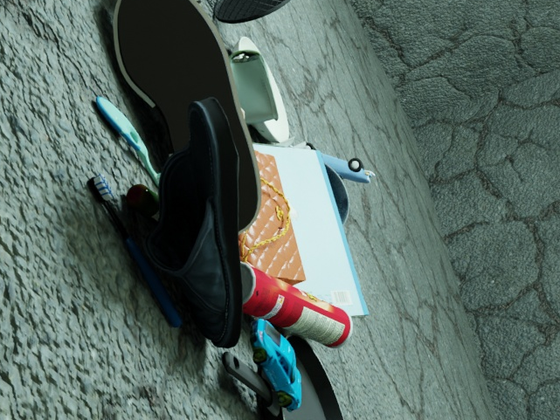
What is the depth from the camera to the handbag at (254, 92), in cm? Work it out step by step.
Opposite edges: (245, 50), (262, 122)
Actual size parallel to the image plane ≈ 10.4 cm
Size in pixels = √((262 − 245)² + (122 − 50)²) = 74 px
Focal length ≈ 800 px
Depth = focal length × actual size / size in pixels = 800 × 10.4 / 74 = 112.4 cm
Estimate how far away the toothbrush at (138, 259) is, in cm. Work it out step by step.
Opposite edges: (93, 176), (180, 326)
Actual size parallel to the image plane ≈ 15.8 cm
Size in pixels = √((180 − 93)² + (326 − 176)²) = 173 px
Depth = focal length × actual size / size in pixels = 800 × 15.8 / 173 = 73.1 cm
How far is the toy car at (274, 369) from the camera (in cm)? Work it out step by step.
Opposite edges: (251, 322), (300, 404)
Actual size parallel to the image plane ≈ 10.0 cm
Size in pixels = √((300 − 251)² + (404 − 322)²) = 96 px
Depth = focal length × actual size / size in pixels = 800 × 10.0 / 96 = 83.3 cm
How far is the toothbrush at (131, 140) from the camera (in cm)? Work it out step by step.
Opposite edges: (96, 96), (159, 178)
Actual size parallel to the image plane ≈ 10.4 cm
Size in pixels = √((159 − 96)² + (178 − 96)²) = 103 px
Depth = focal length × actual size / size in pixels = 800 × 10.4 / 103 = 80.8 cm
